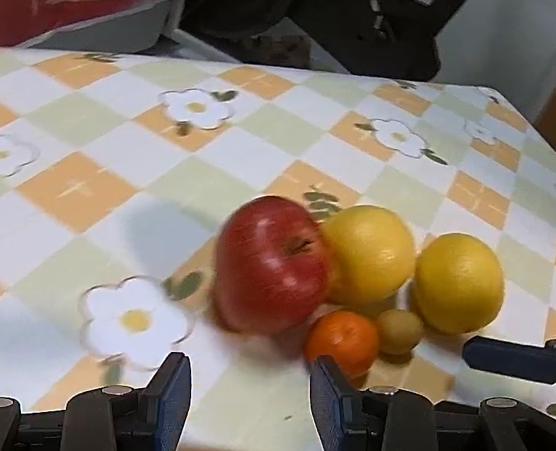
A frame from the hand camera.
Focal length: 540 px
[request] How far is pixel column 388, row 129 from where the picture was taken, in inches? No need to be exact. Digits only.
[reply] 18
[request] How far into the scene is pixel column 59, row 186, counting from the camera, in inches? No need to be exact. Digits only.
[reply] 12
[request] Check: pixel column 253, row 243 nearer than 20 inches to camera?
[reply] Yes
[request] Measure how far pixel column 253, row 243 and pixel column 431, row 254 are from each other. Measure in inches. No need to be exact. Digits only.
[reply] 5
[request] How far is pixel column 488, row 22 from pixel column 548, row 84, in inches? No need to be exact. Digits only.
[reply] 9
